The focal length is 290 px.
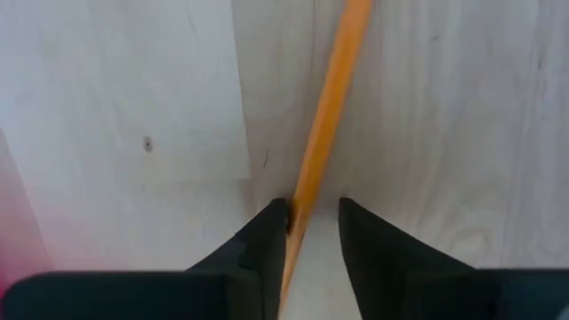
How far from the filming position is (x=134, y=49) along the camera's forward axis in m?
0.10

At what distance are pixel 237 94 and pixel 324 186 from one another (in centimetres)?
4.3

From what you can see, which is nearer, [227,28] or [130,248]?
[227,28]

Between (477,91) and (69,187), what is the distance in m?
0.15

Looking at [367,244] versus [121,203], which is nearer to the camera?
[367,244]

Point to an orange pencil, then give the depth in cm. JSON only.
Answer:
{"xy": [328, 116], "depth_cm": 9.3}

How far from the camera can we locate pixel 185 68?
0.10m

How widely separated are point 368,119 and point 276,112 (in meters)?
0.03

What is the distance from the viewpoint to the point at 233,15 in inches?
3.55

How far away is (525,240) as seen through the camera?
0.10m

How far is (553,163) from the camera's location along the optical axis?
0.10 m

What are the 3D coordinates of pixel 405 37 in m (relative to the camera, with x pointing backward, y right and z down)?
(-0.086, 0.036, -0.038)

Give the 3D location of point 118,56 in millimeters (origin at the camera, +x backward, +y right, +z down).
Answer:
(-97, -57, -36)

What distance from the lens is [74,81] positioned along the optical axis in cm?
10.1

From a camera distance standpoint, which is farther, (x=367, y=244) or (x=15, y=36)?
(x=15, y=36)

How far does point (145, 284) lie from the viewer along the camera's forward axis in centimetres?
3.6

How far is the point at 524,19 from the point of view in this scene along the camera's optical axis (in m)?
0.08
